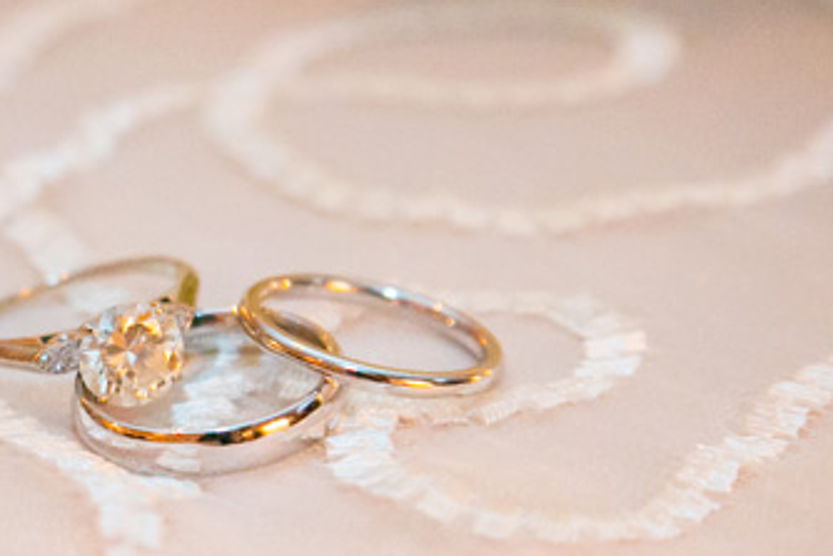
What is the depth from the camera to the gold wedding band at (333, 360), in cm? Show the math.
Edge pixels: (234, 307), (502, 360)
Physical size parallel to the image plane ≈ 2.1 cm
Size in pixels = √((502 − 234)² + (360 − 307)²) = 273 px
Focal length ≈ 2040 px
Depth = focal length × physical size / size in pixels = 2040 × 2.1 / 273 = 15.7 cm
